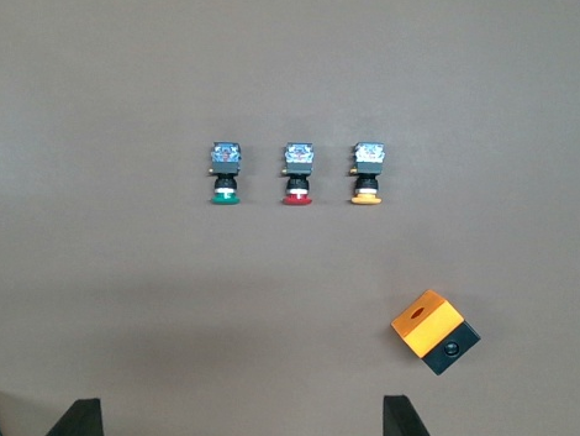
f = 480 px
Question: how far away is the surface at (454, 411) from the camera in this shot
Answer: Around 66.6 centimetres.

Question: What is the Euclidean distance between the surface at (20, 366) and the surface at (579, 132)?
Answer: Somewhere around 83.8 centimetres.

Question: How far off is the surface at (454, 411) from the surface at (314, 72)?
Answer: Approximately 50.7 centimetres.

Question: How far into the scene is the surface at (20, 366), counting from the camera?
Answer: Roughly 66.2 centimetres.

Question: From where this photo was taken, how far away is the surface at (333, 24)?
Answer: 64.1 centimetres, roughly.

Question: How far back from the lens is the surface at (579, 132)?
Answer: It's 64.7 centimetres away.

